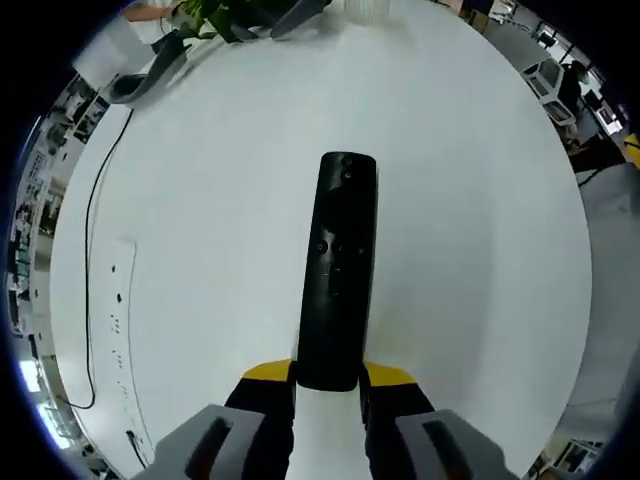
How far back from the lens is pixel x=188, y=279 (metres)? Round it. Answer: Approximately 0.15 metres.
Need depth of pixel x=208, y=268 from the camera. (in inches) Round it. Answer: Approximately 6 inches.
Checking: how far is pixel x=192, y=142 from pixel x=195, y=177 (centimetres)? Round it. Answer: Approximately 5 centimetres.
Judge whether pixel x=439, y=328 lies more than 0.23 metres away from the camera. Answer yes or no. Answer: No.
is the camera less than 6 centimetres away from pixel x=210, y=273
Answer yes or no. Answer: No.
